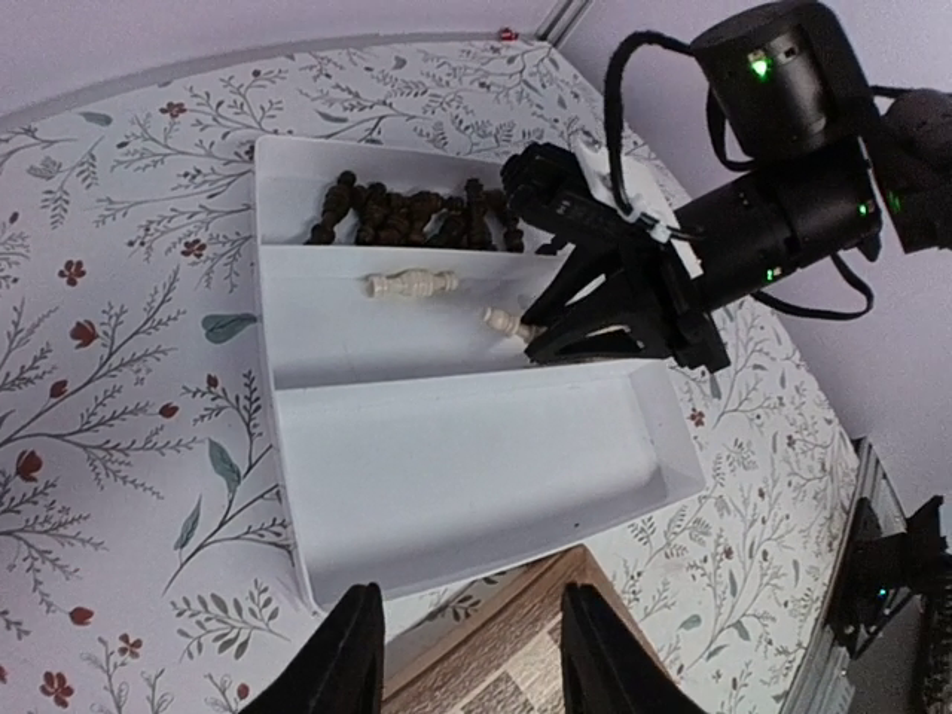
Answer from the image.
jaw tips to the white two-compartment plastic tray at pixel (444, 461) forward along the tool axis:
16.0cm
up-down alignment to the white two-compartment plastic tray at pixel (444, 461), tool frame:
down 8.7cm
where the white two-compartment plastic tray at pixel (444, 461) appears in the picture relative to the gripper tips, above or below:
above
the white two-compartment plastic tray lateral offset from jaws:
left 1.6cm
